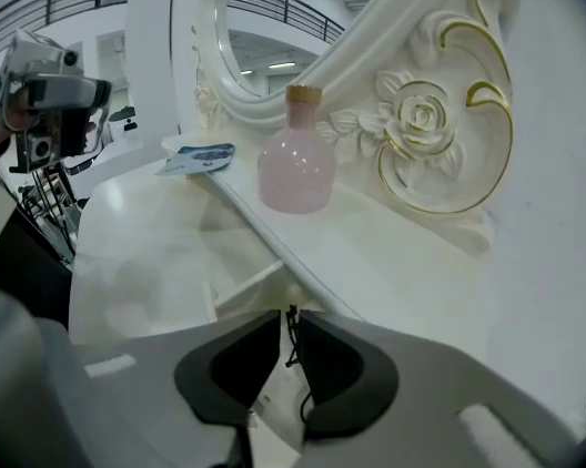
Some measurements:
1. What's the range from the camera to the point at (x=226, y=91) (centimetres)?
That's 26.1 centimetres.
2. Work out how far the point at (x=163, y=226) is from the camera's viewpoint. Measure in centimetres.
The depth is 25.7 centimetres.
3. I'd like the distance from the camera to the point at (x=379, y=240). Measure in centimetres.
Depth: 14.2 centimetres.
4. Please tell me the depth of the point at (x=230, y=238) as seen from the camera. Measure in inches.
About 9.9 inches from the camera.
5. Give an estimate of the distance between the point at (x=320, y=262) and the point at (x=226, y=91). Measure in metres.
I get 0.371 metres.
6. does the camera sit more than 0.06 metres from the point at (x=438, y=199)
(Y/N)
Y
